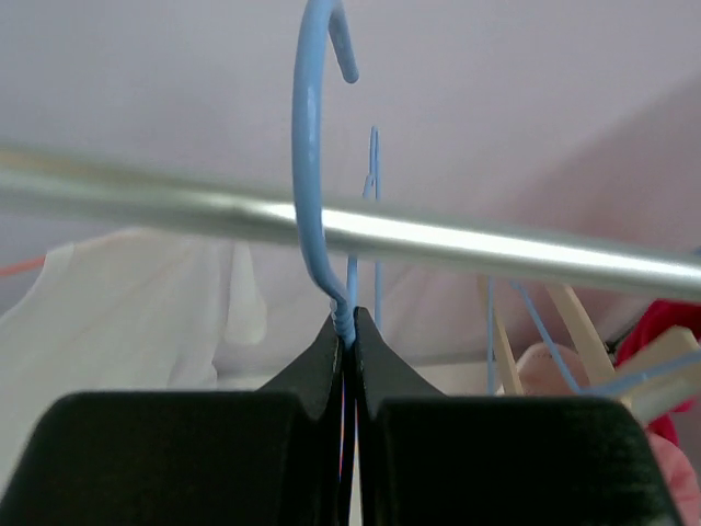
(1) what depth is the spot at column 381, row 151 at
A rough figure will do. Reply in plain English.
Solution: About 16 in from the camera.
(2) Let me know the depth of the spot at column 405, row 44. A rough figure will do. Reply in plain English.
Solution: 13 in from the camera.
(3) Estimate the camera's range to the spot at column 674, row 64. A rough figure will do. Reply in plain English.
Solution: 16 in or so.
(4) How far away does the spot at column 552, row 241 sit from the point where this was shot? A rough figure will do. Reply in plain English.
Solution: Around 5 in.
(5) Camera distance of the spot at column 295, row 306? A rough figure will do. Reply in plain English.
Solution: Estimated at 22 in.
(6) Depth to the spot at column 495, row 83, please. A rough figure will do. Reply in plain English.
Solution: Roughly 15 in.
